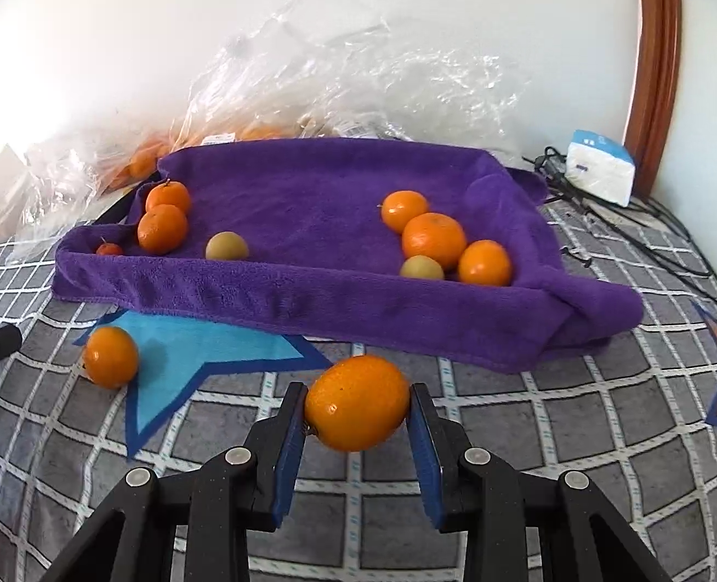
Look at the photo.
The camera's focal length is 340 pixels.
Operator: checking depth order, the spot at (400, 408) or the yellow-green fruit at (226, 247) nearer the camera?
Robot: The spot at (400, 408)
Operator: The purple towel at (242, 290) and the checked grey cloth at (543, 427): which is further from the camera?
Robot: The purple towel
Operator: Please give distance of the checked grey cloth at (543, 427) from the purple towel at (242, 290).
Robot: 160 mm
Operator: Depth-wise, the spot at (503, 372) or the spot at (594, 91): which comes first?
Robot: The spot at (503, 372)
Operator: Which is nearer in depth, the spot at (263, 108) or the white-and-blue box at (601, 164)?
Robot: The white-and-blue box at (601, 164)
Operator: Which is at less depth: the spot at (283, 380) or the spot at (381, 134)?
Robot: The spot at (283, 380)
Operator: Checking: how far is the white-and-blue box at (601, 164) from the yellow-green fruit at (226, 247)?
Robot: 394 mm
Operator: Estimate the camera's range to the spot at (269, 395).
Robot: 149 mm
